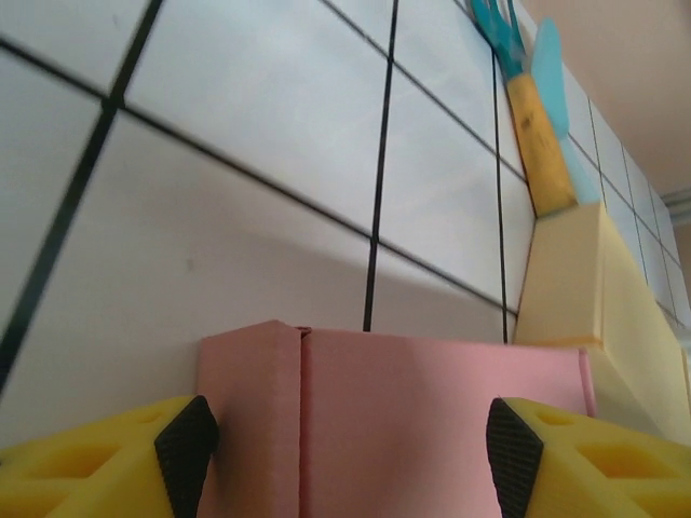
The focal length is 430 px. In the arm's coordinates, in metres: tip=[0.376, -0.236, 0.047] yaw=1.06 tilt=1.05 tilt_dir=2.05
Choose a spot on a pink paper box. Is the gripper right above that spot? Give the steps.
Pink paper box: pixel (432, 421)
Spot straight below the gripper: (349, 416)
Error right in the picture ≈ 0.027 m
Error up in the picture ≈ -0.001 m
Picture right, in the arm's axes = (cos(yaw), sin(yaw)) = (cos(1.06), sin(1.06)) = (0.489, 0.872)
Picture up, in the arm's axes = (-sin(yaw), cos(yaw)) = (-0.872, 0.489)
Move = error right * picture right + error up * picture up = 0.027 * (0.489, 0.872) + (-0.001) * (-0.872, 0.489) = (0.014, 0.023) m
Target = tip + move = (0.376, -0.236) + (0.014, 0.023) = (0.390, -0.213) m
Length of the move = sqrt(0.014^2 + 0.023^2) = 0.027 m
Lined up (within 0.02 m)? 0.027 >= 0.02, so no
